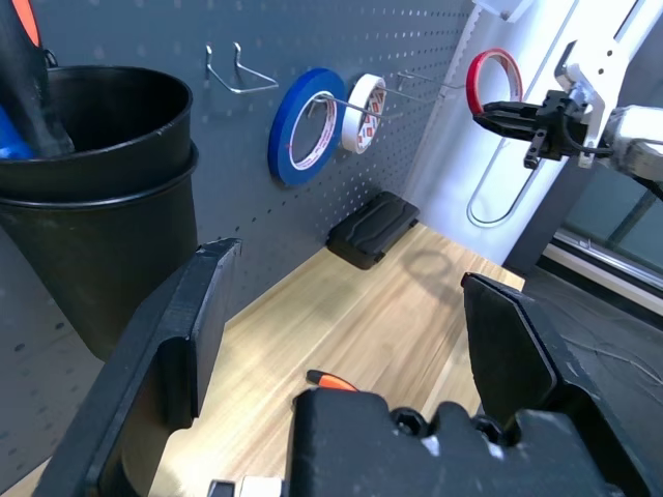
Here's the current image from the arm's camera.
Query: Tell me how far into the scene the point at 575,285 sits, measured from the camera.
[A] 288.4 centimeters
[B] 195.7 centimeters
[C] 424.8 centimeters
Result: [B] 195.7 centimeters
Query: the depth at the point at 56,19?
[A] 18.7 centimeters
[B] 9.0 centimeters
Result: [A] 18.7 centimeters
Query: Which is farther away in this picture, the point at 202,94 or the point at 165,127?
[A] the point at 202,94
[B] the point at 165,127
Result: [A] the point at 202,94
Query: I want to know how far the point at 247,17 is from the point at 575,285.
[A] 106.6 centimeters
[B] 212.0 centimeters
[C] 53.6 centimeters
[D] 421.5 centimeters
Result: [B] 212.0 centimeters
